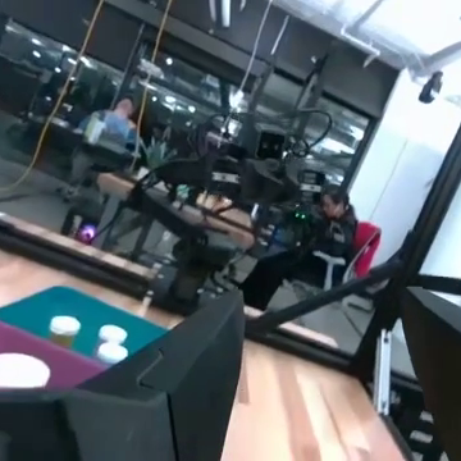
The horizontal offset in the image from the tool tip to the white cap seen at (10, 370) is 21.5 centimetres to the left.
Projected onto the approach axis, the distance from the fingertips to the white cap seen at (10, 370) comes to 15.7 centimetres.
